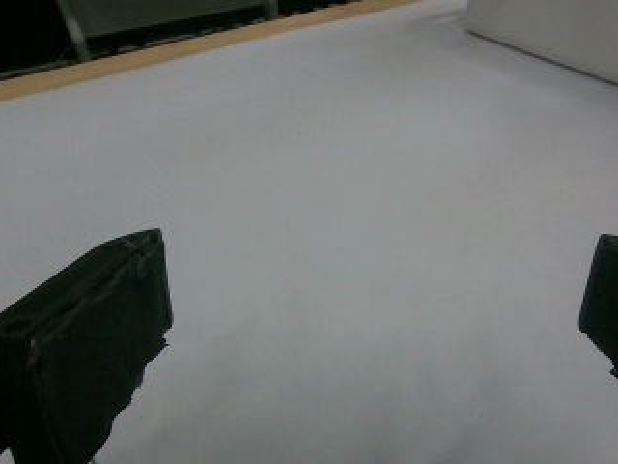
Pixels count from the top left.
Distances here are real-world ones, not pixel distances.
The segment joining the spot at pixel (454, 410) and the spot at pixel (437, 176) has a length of 6in.
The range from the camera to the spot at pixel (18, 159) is 11in.
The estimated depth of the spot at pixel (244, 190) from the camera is 10in.
